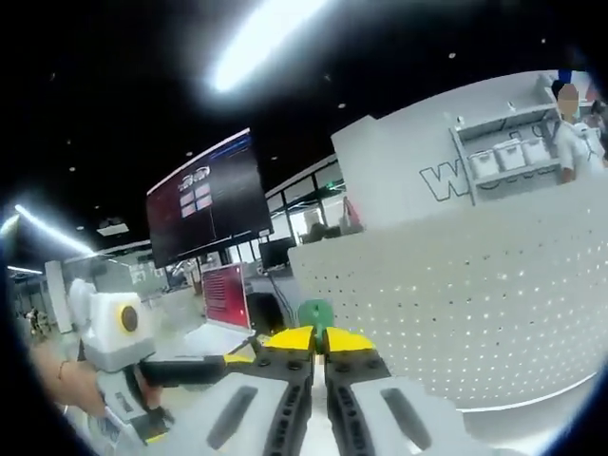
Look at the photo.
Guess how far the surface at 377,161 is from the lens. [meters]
2.58
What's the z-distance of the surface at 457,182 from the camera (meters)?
2.06
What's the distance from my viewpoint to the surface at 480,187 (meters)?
1.79
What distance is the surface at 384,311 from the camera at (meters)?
0.28
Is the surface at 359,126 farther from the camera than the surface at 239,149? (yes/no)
yes
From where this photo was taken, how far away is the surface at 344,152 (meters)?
2.90
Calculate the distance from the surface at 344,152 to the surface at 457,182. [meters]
1.72
